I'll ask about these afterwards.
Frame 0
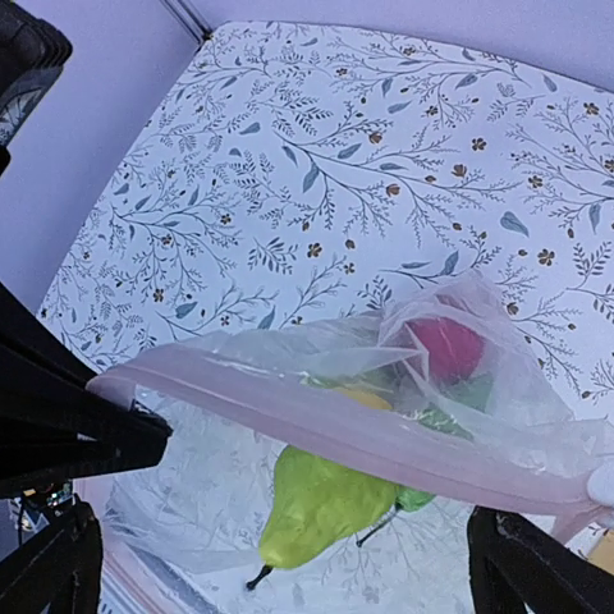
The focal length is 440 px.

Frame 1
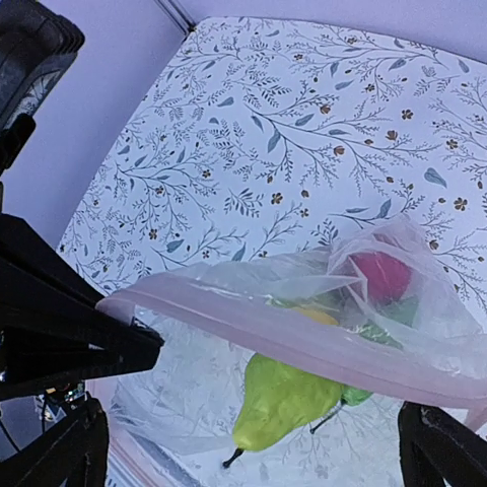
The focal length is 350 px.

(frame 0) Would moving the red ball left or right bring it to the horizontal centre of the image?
left
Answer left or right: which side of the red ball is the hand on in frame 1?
left
